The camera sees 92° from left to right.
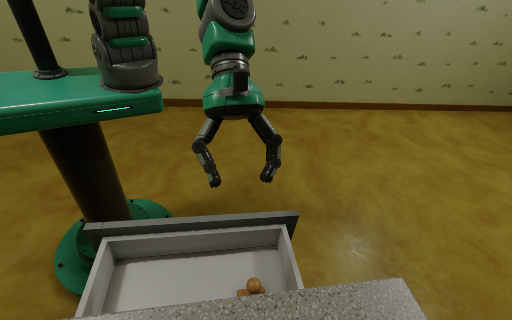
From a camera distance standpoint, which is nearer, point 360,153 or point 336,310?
point 336,310

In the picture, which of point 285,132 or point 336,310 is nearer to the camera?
point 336,310

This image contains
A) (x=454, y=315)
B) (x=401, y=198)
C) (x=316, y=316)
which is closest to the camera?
(x=316, y=316)

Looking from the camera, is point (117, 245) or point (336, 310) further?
point (117, 245)

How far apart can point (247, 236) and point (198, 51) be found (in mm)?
1955

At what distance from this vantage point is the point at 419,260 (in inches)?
53.87

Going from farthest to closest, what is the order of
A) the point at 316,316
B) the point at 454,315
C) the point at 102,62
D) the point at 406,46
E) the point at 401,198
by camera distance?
the point at 406,46
the point at 401,198
the point at 454,315
the point at 102,62
the point at 316,316

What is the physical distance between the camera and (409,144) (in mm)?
2306

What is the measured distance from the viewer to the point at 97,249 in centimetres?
57.2

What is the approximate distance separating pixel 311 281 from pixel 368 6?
7.299 ft

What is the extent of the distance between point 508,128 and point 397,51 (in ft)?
5.453

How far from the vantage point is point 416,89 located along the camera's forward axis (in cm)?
273.8

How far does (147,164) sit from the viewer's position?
1745 mm

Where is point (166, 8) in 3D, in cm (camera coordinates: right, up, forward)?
(-68.9, 116.6, 190.4)

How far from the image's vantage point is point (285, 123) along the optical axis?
237.7 cm

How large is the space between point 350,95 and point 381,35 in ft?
1.987

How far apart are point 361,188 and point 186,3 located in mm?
1916

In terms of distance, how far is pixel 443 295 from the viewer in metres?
1.229

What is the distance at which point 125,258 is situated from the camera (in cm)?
59.1

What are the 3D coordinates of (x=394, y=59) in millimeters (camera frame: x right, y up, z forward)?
(1383, 1003, 2469)

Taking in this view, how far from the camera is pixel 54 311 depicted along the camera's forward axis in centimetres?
101.5

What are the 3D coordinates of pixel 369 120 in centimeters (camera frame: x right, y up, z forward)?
(119.3, 41.5, 259.8)

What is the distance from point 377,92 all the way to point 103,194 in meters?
2.718
